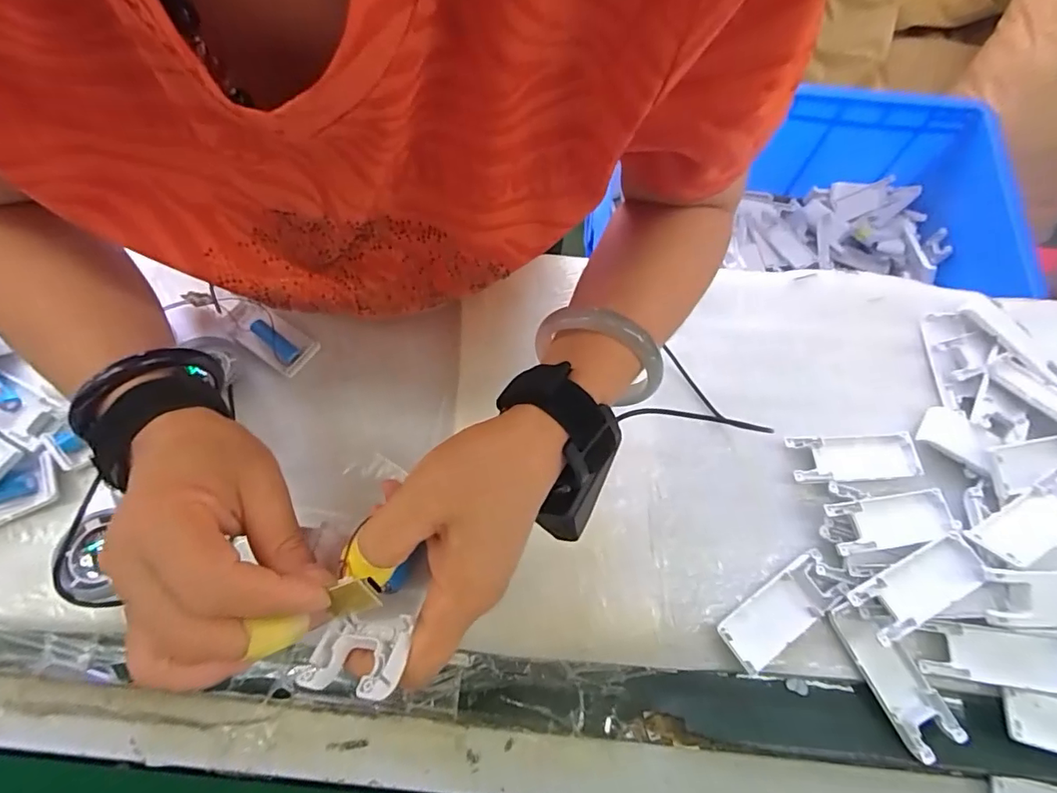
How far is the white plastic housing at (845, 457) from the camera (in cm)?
43.8
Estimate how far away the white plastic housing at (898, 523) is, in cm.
41.2
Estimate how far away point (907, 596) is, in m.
0.380
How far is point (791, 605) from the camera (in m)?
0.384
